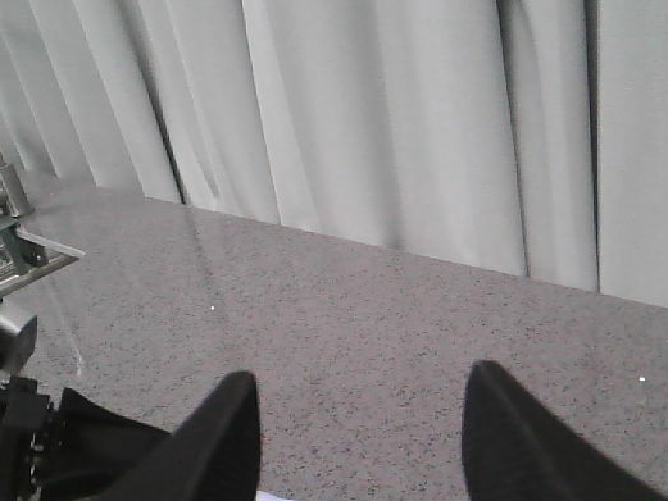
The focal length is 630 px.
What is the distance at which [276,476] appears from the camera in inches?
18.37

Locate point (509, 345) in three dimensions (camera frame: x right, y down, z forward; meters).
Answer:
(0.157, 0.084, 0.555)

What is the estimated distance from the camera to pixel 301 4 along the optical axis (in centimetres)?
67.3

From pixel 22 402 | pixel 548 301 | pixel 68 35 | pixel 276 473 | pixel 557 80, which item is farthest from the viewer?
pixel 68 35

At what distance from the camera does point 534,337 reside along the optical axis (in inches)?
21.96

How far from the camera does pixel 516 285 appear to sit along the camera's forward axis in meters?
0.640

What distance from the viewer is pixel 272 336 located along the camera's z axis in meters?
0.636

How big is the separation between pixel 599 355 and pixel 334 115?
0.385 metres

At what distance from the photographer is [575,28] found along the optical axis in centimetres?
51.4

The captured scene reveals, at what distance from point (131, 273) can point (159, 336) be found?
0.180 m

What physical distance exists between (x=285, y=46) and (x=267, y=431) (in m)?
0.423

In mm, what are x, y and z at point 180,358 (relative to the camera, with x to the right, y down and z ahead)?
(-151, 106, 629)

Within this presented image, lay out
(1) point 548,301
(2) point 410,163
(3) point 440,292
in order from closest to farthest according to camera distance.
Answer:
(1) point 548,301 → (3) point 440,292 → (2) point 410,163

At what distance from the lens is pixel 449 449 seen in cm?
45.9

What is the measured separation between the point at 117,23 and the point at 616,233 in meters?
0.752

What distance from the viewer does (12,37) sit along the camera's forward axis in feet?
3.692

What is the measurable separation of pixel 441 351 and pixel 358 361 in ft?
0.250

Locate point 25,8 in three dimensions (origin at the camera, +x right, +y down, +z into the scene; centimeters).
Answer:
(-51.8, -40.7, 108.2)

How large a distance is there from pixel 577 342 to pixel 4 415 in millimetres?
433

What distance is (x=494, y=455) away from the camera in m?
0.094

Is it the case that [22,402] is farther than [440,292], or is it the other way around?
[440,292]

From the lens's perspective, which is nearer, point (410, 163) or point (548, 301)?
point (548, 301)

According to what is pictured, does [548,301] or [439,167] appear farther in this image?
[439,167]
